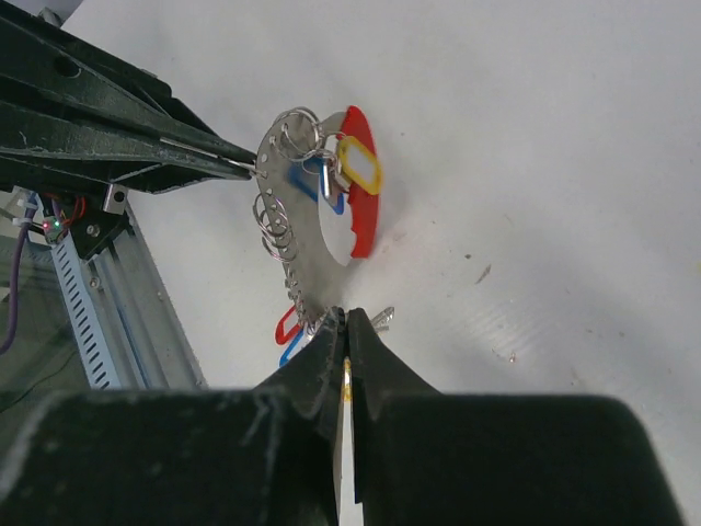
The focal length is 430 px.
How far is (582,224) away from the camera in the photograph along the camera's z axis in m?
0.27

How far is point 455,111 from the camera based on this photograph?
1.044ft

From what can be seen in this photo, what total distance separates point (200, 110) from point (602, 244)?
38.0 centimetres

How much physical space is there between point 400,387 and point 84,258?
47.1 cm

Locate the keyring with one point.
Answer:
[359,164]

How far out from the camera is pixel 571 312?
10.25 inches

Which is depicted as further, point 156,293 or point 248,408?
point 156,293

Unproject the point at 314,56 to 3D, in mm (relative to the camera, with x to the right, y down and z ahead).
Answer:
(-34, -190, 384)

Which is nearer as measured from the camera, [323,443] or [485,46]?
[323,443]

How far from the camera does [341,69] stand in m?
0.37

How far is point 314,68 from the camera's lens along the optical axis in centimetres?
38.1

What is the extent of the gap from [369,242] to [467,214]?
0.07 metres

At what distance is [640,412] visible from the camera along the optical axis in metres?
0.24

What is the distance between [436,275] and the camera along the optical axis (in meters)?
0.30

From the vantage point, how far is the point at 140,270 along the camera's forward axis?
421 mm

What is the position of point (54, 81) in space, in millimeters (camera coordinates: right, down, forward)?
(-120, -74, 170)

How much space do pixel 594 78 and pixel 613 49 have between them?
0.02m

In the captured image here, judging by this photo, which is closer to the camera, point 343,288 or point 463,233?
point 463,233
